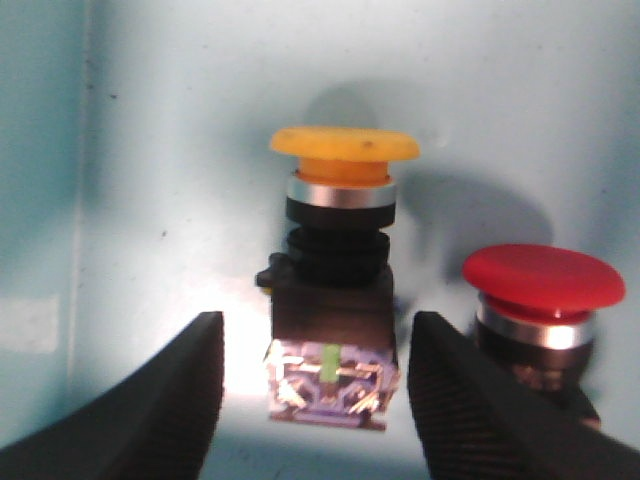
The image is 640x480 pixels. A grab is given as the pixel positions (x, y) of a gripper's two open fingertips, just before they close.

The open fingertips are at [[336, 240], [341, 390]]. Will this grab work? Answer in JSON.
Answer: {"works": false, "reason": "finger_hits_object"}

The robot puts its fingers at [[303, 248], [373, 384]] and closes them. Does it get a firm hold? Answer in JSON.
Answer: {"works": false, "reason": "finger_hits_object"}

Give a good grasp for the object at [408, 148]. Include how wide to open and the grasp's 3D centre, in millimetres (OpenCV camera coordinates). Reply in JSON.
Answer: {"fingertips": [[235, 254], [427, 275]], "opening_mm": 61, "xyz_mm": [4, 11, 155]}

